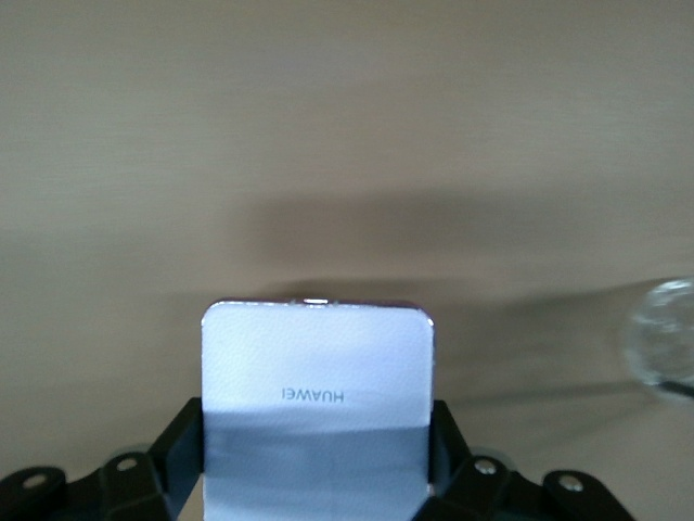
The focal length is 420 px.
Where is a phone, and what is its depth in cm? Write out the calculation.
Location: (317, 384)
Edge pixels: (203, 409), (431, 409)
Size in the image = 431 - 203 = 228 px
Physical size: about 7.4 cm
Depth = focal length * physical size / size in the image = 420 * 7.4 / 228 = 13.6 cm
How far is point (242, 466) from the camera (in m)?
0.138
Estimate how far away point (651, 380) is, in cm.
21.0
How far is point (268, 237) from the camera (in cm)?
18.5
